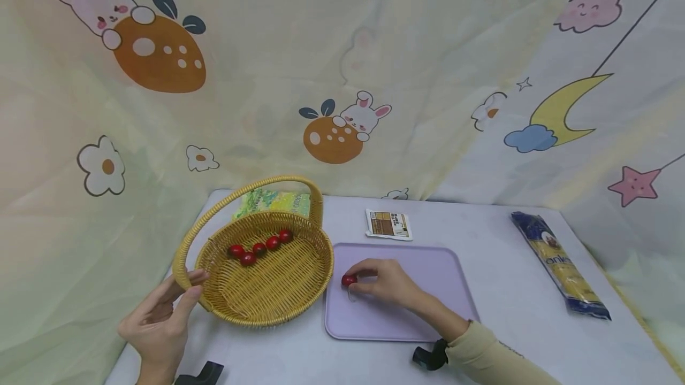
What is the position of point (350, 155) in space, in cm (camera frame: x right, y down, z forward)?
(2.3, -9.3, 57.3)

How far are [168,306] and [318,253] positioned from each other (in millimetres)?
285

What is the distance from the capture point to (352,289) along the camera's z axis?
1.588 feet

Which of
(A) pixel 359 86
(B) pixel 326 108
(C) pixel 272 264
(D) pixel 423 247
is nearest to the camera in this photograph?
(A) pixel 359 86

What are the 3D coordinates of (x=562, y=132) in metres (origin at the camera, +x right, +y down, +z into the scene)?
(0.472, -0.142, 0.532)

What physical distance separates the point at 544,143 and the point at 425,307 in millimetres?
482

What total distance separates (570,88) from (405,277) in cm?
49.9

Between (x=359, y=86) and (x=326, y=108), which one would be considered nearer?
(x=359, y=86)

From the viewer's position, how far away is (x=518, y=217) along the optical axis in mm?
664

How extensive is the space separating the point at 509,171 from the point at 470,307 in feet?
1.243

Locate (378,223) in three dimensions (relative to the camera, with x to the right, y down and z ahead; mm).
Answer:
(98, 90, 641)

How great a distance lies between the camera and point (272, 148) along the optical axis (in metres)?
0.576

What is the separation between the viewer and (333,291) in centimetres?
51.7

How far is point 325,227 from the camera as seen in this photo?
2.047ft

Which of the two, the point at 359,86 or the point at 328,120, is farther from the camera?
the point at 328,120

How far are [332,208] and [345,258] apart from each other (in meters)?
0.168

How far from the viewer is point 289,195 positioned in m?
0.673

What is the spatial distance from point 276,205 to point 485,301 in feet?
1.727

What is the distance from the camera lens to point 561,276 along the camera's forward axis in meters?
0.554

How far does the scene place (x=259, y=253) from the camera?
1.801 ft

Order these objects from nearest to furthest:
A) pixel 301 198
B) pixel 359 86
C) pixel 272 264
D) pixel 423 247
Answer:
pixel 359 86 → pixel 272 264 → pixel 423 247 → pixel 301 198

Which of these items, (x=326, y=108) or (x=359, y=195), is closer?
(x=326, y=108)

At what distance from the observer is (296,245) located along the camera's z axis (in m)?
0.581
